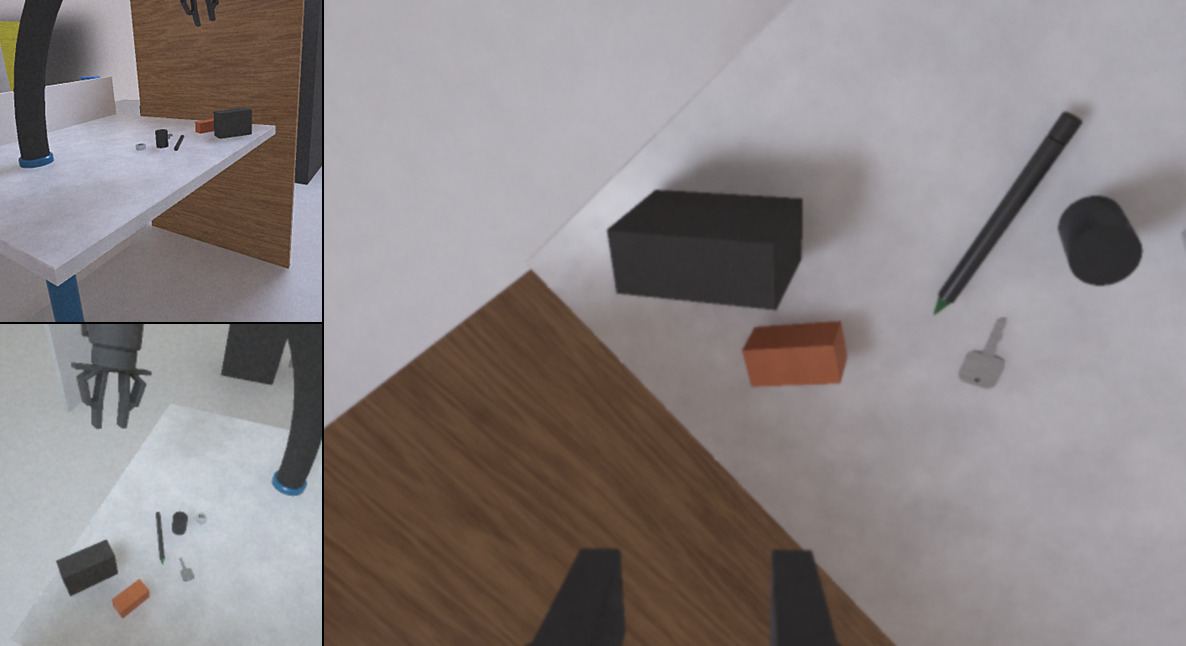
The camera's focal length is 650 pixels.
[INFO] the marker at pixel 1008,207 distance to camera: 38.7 cm.
[INFO] the box at pixel 708,248 observed depth: 37.9 cm.
[INFO] the block at pixel 796,353 or the cylinder at pixel 1098,241 nearer camera: The cylinder.
[INFO] estimated depth of the key at pixel 985,360: 44.9 cm.
[INFO] nearer to lens (the spot at 966,362 / the spot at 1030,159): The spot at 1030,159.
[INFO] distance from camera to the spot at 1131,188: 37.5 cm.
[INFO] the spot at 560,307 depth: 81.6 cm.
